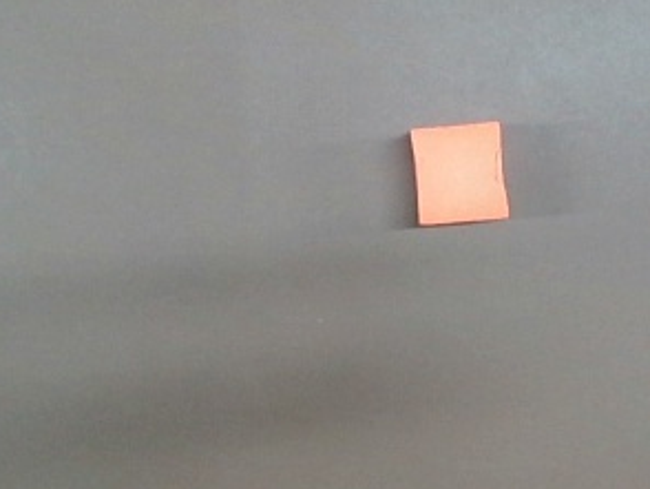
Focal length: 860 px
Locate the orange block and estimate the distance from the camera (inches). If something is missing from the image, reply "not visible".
[460, 175], 22.2 inches
